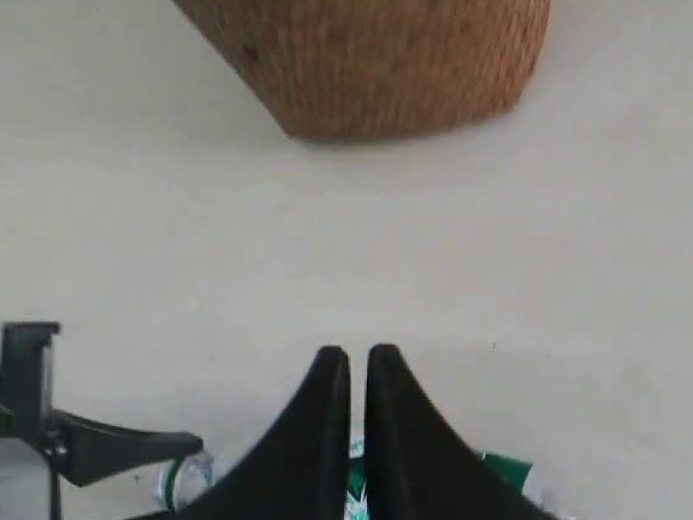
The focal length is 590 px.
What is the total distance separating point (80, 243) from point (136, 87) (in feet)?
0.490

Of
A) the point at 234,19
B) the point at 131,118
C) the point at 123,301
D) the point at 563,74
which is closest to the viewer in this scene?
the point at 234,19

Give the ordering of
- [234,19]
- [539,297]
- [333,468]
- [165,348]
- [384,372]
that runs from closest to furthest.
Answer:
[333,468], [384,372], [234,19], [539,297], [165,348]

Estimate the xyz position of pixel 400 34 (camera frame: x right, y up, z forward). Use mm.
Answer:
(26, 108, 278)

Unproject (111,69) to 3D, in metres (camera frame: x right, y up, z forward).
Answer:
(-0.220, 0.179, 0.556)

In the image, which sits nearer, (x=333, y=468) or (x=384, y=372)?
(x=333, y=468)

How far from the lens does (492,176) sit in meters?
0.340

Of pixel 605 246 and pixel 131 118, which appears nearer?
pixel 605 246

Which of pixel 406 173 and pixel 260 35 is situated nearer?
pixel 260 35

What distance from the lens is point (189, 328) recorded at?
1.321 ft

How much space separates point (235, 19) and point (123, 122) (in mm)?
276

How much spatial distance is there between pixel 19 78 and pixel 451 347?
21.91 inches

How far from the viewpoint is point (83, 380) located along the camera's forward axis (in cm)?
42.8

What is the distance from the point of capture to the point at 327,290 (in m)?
0.365

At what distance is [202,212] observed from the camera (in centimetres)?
43.6

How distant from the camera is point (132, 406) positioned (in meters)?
0.400

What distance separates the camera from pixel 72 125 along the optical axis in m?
0.549

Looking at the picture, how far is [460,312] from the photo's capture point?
0.322m

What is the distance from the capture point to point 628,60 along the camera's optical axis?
0.325 m

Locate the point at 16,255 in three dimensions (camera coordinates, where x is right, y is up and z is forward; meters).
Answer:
(-0.281, 0.004, 0.515)

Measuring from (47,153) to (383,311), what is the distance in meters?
0.384

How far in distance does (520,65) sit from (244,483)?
300 millimetres

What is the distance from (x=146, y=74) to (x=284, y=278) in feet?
0.880
